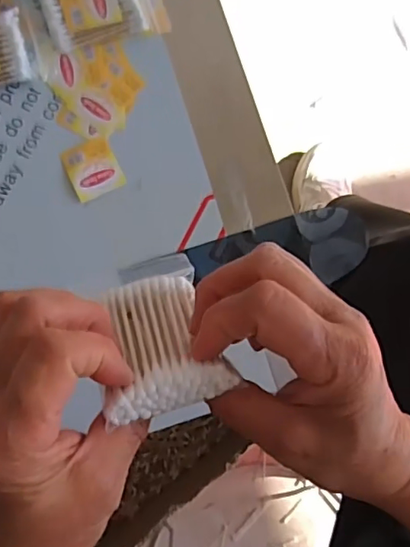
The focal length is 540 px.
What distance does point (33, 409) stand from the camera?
0.633 ft

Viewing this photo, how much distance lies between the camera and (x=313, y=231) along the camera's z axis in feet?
1.40

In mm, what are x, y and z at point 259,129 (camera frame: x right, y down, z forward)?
(44, -117, 436)

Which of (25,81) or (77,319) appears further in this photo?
(25,81)

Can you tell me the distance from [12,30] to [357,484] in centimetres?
39.8

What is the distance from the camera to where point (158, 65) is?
0.44 metres

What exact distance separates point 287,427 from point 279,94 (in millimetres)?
804

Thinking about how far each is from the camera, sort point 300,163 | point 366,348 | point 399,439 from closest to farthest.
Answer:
point 366,348 < point 399,439 < point 300,163

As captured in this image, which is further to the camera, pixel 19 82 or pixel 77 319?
pixel 19 82

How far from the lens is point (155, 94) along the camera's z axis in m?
0.44

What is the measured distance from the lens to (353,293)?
1.492 ft

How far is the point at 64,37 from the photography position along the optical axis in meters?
0.42

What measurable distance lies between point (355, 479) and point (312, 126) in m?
0.78

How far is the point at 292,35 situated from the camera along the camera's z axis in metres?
0.95

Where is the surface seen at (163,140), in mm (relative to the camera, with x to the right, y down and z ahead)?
(-33, -106, 430)

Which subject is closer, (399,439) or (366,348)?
(366,348)

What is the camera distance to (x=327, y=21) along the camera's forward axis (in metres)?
0.96

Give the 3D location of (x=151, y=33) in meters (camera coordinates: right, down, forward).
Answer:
(-0.044, -0.195, 0.438)

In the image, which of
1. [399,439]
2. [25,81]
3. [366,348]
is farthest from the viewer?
[25,81]

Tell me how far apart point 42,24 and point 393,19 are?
753 millimetres

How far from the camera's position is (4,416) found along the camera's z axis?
0.19 metres

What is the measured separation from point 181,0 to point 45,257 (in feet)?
0.79
